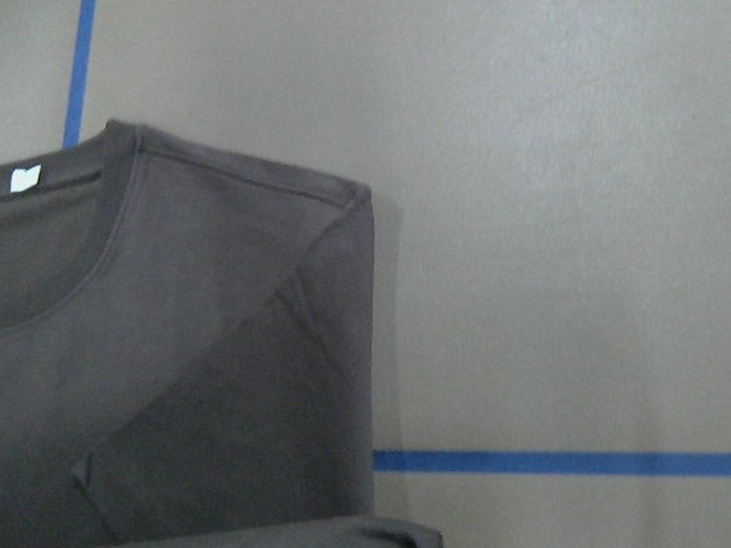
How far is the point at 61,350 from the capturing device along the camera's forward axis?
332 mm

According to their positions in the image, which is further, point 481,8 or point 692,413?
point 481,8

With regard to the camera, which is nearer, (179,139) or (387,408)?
(387,408)

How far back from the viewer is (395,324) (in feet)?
1.010

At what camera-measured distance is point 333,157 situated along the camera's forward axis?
1.094ft

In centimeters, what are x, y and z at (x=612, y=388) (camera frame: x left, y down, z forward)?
(-11.5, 5.4, 28.5)

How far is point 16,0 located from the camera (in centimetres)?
39.2

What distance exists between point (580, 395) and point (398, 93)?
0.185 meters

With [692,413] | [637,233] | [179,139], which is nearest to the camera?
[692,413]

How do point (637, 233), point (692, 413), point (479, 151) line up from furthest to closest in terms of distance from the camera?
point (479, 151), point (637, 233), point (692, 413)

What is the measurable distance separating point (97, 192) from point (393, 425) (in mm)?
213

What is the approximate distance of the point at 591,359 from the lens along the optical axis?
0.289 metres

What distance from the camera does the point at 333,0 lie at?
1.165 ft

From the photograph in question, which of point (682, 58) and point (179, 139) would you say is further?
point (179, 139)

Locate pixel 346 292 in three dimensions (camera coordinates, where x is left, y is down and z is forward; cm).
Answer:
(0.9, 0.9, 31.3)

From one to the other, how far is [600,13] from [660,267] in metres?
0.143

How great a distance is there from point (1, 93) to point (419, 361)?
305 millimetres

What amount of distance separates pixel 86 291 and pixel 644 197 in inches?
11.73

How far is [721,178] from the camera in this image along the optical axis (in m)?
0.297

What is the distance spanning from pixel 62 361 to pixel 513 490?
0.792ft

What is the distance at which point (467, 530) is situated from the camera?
28.2 centimetres

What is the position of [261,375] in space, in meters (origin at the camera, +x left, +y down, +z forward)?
(0.053, 0.051, 0.311)

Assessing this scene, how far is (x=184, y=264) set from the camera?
0.332 meters
